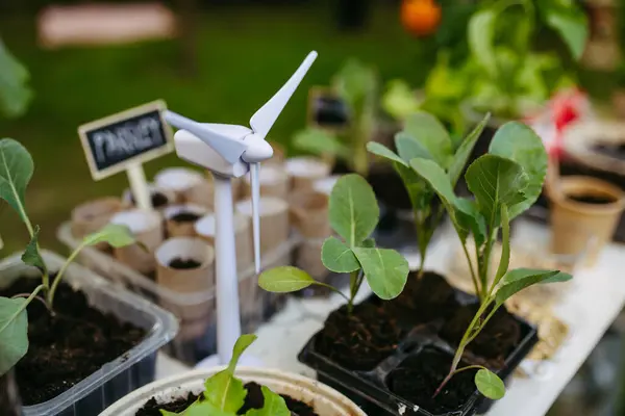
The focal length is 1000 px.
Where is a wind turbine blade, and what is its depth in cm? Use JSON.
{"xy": [255, 212], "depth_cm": 53.1}
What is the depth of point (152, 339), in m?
0.572
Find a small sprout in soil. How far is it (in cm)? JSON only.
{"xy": [483, 224], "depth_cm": 58.1}
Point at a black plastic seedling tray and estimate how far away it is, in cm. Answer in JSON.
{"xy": [408, 347], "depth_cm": 58.7}
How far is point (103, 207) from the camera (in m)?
0.698
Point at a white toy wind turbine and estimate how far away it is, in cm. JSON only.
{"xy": [224, 167], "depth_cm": 52.7}
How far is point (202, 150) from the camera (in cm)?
52.8
